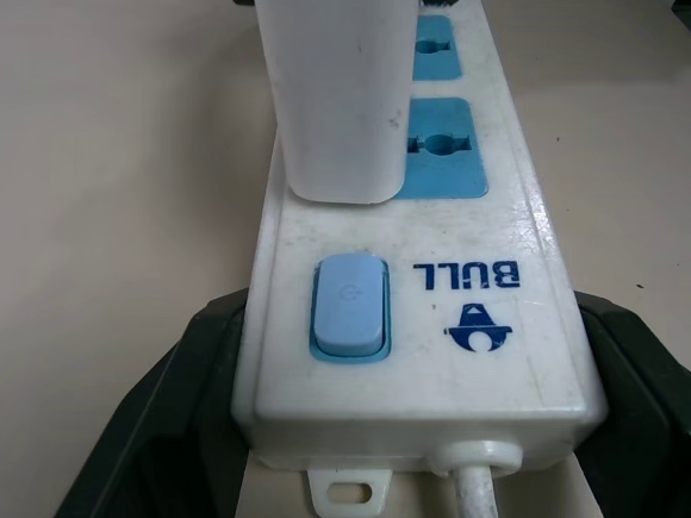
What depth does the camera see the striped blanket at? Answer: not in this picture
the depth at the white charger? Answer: 7.5 centimetres
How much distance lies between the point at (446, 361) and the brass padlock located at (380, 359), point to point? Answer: not visible
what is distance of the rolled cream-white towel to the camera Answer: not in view
